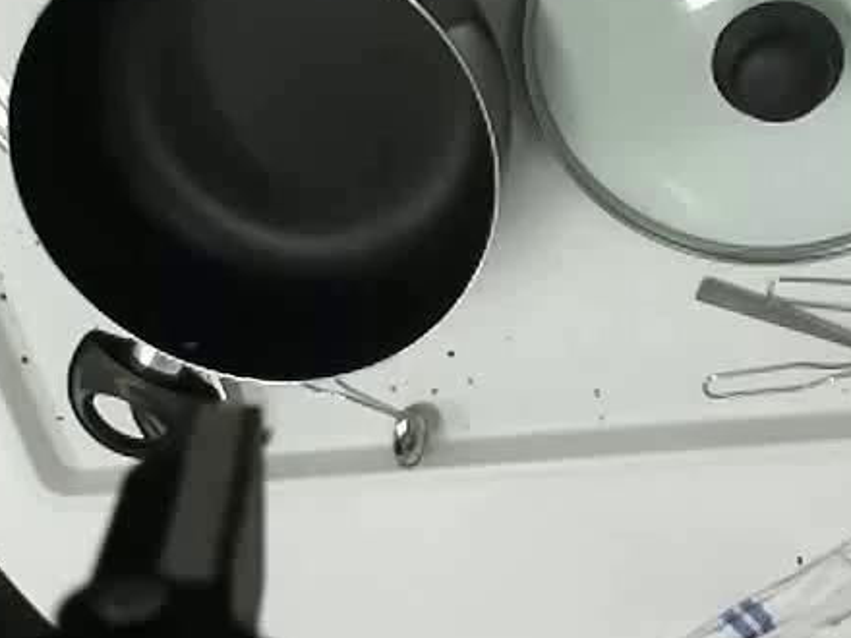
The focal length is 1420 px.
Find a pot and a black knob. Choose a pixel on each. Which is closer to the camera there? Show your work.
Pot: at (262, 99), depth ≈ 78.4 cm
Black knob: at (776, 51), depth ≈ 64.6 cm
Comparison: 64.6 < 78.4
Closer to the camera: black knob
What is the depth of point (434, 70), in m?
0.751
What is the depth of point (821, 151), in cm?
73.0
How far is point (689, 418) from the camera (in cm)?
84.2
